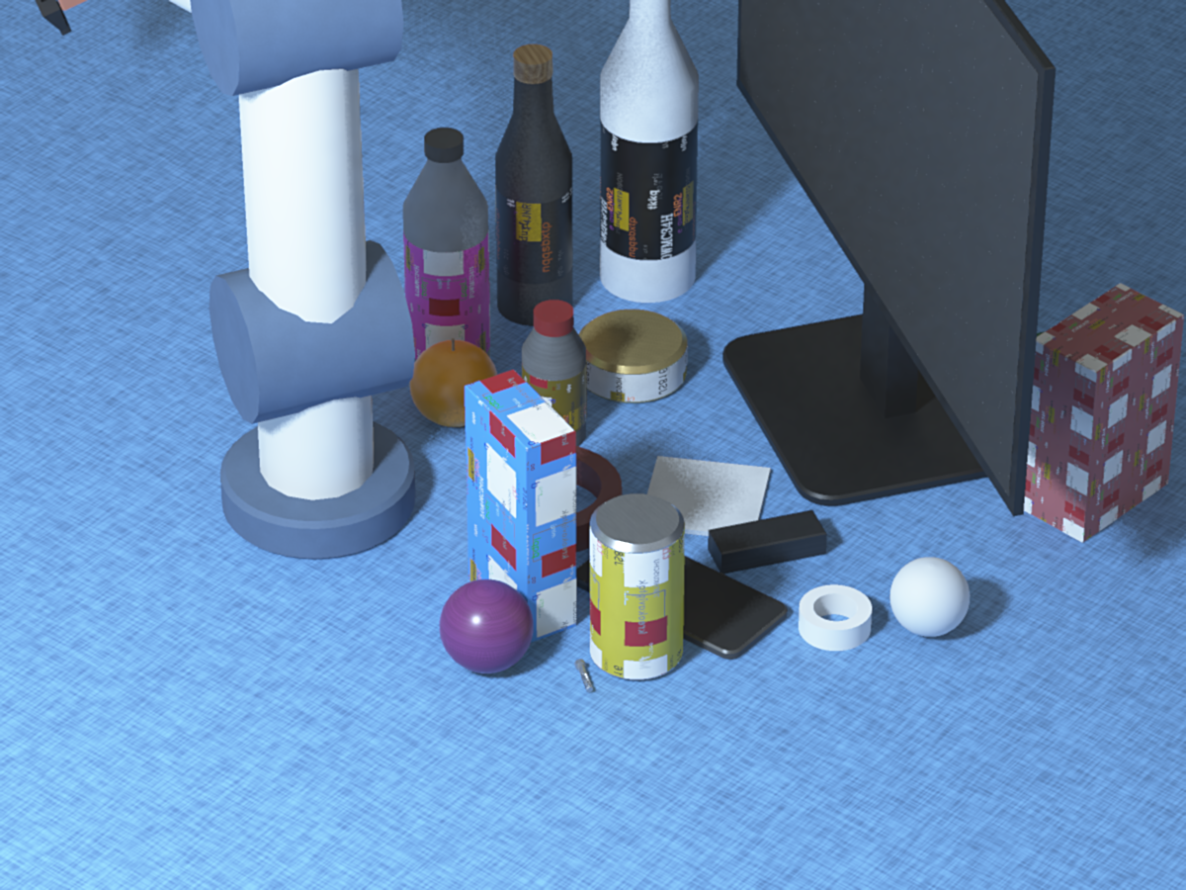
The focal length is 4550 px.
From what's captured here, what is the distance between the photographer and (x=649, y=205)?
3.536 meters

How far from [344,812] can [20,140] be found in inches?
35.37

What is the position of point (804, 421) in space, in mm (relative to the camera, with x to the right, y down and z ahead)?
(161, -18, 3446)

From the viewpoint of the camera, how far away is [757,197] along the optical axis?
12.179 ft

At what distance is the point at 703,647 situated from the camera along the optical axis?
3240 mm

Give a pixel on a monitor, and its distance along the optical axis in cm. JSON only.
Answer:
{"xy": [921, 231], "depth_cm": 325.7}

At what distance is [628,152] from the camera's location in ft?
11.520

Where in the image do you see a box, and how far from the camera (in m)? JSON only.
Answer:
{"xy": [522, 497], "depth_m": 3.175}

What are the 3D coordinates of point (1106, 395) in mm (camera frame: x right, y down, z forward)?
(370, -36, 3274)

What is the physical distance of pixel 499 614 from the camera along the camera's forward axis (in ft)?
10.433

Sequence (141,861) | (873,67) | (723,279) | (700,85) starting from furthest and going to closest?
(700,85) > (723,279) > (873,67) > (141,861)

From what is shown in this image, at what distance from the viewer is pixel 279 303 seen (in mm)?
3228

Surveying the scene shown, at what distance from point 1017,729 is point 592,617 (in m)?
0.308

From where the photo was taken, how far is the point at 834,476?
339.1 cm

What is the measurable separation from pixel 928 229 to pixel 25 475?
70.8cm

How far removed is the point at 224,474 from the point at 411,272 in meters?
0.228

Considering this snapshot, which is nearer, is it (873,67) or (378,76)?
(873,67)

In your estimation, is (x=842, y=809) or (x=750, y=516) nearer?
(x=842, y=809)

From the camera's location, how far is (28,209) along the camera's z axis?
369.7cm
